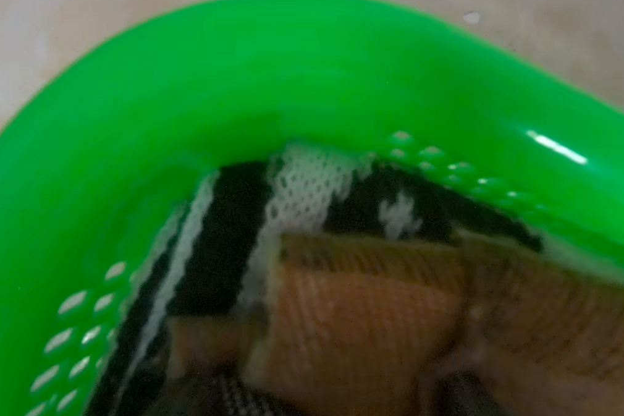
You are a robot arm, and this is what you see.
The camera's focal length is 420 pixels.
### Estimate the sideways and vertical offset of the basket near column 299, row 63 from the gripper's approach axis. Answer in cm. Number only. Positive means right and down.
(-0.3, -6.9)

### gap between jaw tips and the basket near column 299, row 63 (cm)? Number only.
7.0

